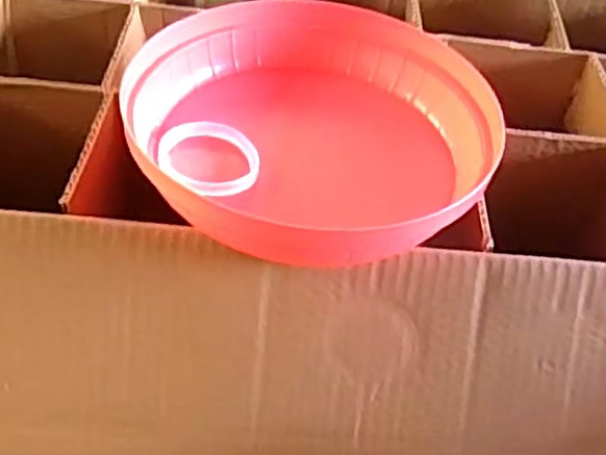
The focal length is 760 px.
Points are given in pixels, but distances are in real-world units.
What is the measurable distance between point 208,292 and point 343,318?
0.260 ft

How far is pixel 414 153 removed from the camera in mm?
495

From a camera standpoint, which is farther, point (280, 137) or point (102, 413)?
point (280, 137)

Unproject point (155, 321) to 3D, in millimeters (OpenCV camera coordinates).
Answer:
(-85, 54, 442)

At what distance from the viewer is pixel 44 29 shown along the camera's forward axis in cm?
62.5

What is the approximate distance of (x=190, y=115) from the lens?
50.8 centimetres

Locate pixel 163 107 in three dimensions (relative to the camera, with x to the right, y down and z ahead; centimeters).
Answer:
(-9.4, -8.1, 50.7)

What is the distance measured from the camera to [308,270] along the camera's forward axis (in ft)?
1.430

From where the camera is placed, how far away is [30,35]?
2.066 feet

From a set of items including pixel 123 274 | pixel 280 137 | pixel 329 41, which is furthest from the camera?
pixel 329 41

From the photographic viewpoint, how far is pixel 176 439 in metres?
0.457

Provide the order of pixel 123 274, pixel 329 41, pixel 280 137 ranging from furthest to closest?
pixel 329 41 > pixel 280 137 > pixel 123 274

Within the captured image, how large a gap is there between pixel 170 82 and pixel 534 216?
0.911ft

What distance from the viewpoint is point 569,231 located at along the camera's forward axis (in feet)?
1.837

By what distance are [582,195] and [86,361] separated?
0.362 m

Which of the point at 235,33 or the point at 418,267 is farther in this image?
the point at 235,33

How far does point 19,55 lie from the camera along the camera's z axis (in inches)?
25.23

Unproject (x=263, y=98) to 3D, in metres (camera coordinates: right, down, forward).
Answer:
(-0.027, -0.091, 0.529)

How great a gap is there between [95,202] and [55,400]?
12.3 centimetres

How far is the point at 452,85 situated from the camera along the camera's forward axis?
509 millimetres

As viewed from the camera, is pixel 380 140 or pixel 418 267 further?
pixel 380 140

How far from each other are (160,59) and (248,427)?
0.241m

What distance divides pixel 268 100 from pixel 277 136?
0.041 m
